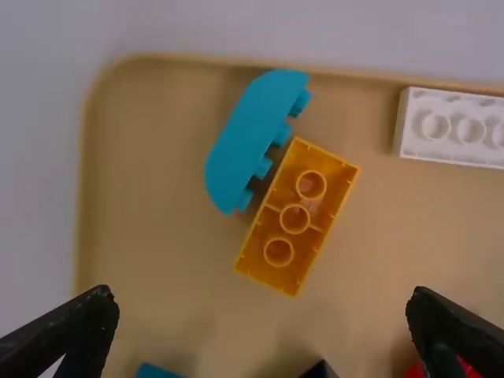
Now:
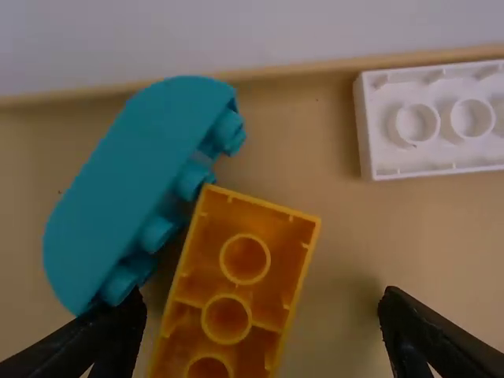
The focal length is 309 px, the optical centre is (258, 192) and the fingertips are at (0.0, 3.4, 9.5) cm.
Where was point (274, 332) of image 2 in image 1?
[321, 232]
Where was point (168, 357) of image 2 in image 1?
[257, 237]
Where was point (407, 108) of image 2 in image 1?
[432, 115]
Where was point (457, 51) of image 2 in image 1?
[474, 85]
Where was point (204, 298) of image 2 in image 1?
[283, 206]
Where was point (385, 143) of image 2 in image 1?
[412, 134]
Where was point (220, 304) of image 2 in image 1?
[292, 211]
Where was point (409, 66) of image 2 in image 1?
[440, 89]
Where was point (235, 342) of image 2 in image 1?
[298, 233]
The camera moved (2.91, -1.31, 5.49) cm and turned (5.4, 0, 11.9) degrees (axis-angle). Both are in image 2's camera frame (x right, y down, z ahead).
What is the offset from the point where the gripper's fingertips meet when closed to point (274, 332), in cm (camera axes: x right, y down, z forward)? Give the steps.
Match in image 1: (321, 232)
Lens distortion: small
Without the rotation = (321, 232) rotated by (-5.4, 0, -11.9) degrees = (332, 248)
Disparity in y = 248 - 332 = -84 px
Pixels from centre = 248 - 192 = 56 px
Depth = (focal length * move down - pixels from centre * move ahead) / disparity = (309 * (-1.31) - 56 * 5.49) / (-84) = (-404.79 - 307.44) / (-84) = -712.23 / (-84) = 8.5 cm
Right of the camera = (x - centre x) * depth / focal length = (274 - 258) * 8.5 / 309 = 0.4 cm
Down from the camera = (y - centre y) * depth / focal length = (332 - 192) * 8.5 / 309 = 3.9 cm
From the fingertips = (right, down, depth) - fingertips = (0.4, 3.9, 8.5) - (0.0, 3.4, 9.5) = (0.4, 0.5, -1.0) cm
Between the fingers? yes
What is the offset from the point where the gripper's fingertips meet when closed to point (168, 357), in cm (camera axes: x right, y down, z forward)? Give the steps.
Match in image 1: (257, 237)
Lens distortion: small
Without the rotation = (257, 237) rotated by (-5.4, 0, -11.9) degrees = (270, 266)
Disparity in x = 270 - 168 = 102 px
Pixels from centre = 270 - 258 = 12 px
Depth = (focal length * move right - pixels from centre * move ahead) / disparity = (309 * 2.91 - 12 * 5.49) / 102 = (899.19 - 65.88) / 102 = 833.31 / 102 = 8.2 cm
Right of the camera = (x - centre x) * depth / focal length = (168 - 258) * 8.2 / 309 = -2.4 cm
Down from the camera = (y - centre y) * depth / focal length = (357 - 192) * 8.2 / 309 = 4.4 cm
From the fingertips = (right, down, depth) - fingertips = (-2.4, 4.4, 8.2) - (0.0, 3.4, 9.5) = (-2.4, 1.0, -1.3) cm
Between the fingers? maybe
